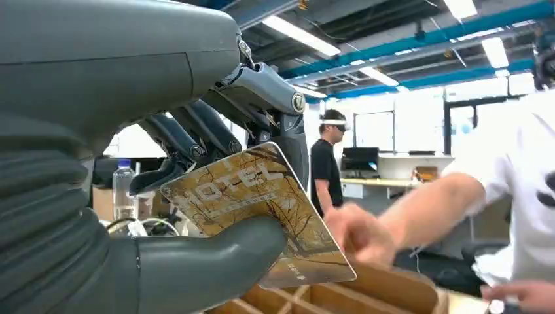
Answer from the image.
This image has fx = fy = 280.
please estimate depth for the spot at x=357, y=291
Round it.
22 centimetres
please estimate depth for the spot at x=325, y=290
Round it.
22 centimetres
please estimate depth for the spot at x=347, y=286
Round it.
22 centimetres
please estimate depth for the spot at x=125, y=203
Round it.
80 centimetres
